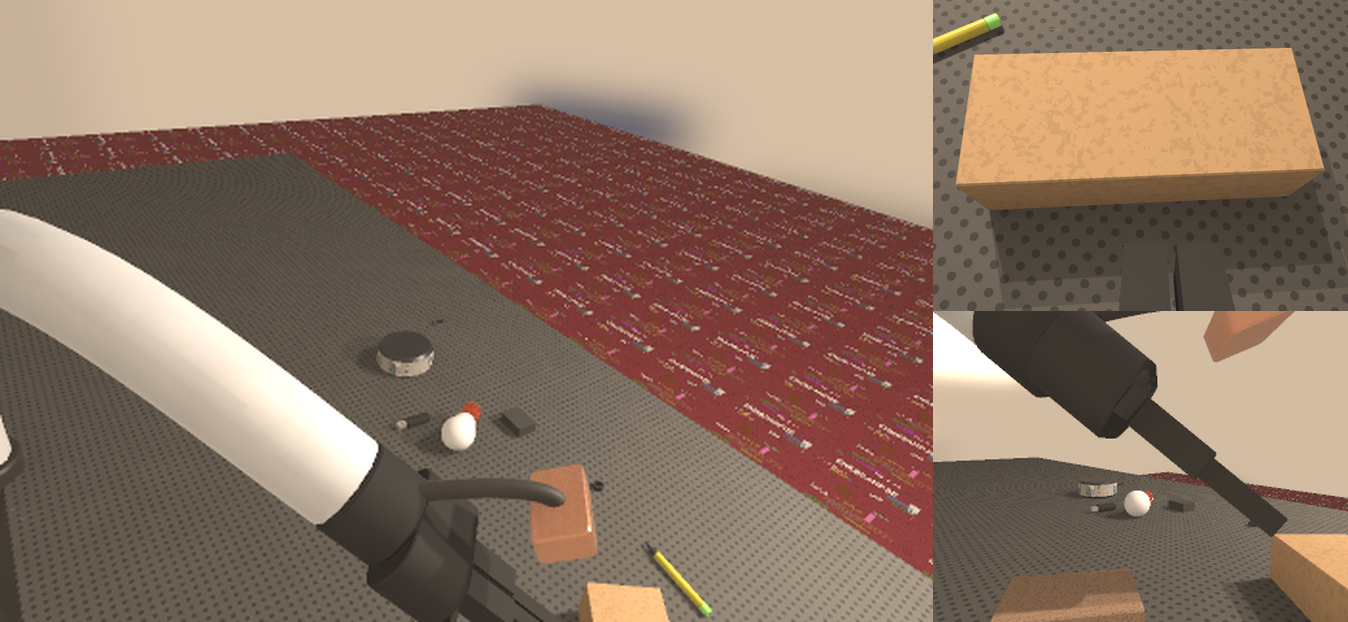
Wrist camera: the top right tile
Prompt: The box - up or down from the tool axis in the wrist image? Reply in plain English.
Response: Up.

Prompt: How deep is the box relative to the fingertips, in the gripper's pointing direction in mm? Reply in plain English.
Response: 74 millimetres ahead.

Prompt: The box, left or right of the fingertips, and how much in mm? Reply in plain English.
Response: Best guess: 13 millimetres left.

